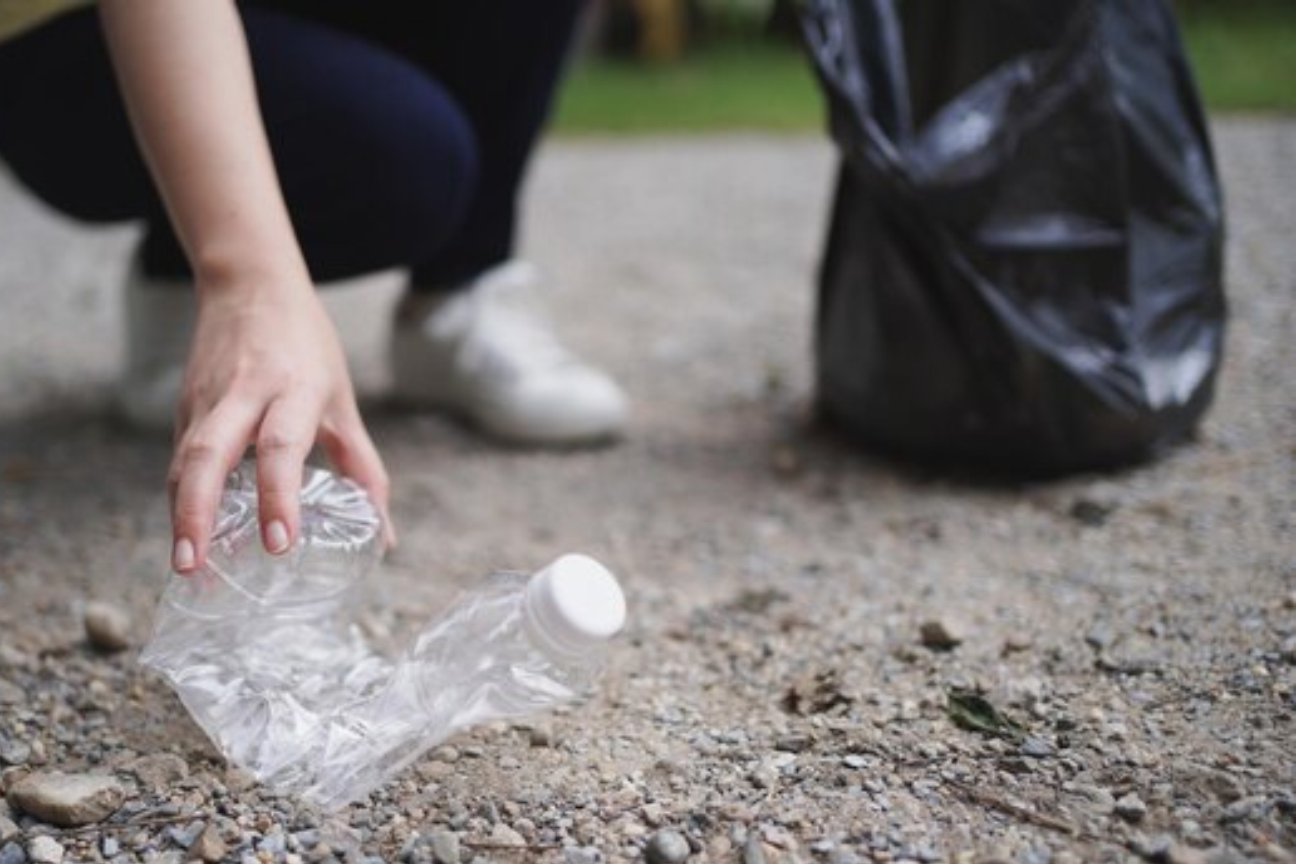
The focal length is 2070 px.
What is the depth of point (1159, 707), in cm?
70.7
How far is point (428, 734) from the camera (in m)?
0.70
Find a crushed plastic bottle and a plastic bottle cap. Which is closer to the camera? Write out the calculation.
Crushed plastic bottle: at (332, 676), depth ≈ 74.8 cm
Plastic bottle cap: at (576, 601), depth ≈ 63.8 cm
Compare the depths: 63.8 < 74.8
Answer: plastic bottle cap
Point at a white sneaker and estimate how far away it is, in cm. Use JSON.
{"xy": [501, 365], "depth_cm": 103.6}
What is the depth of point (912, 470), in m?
0.96
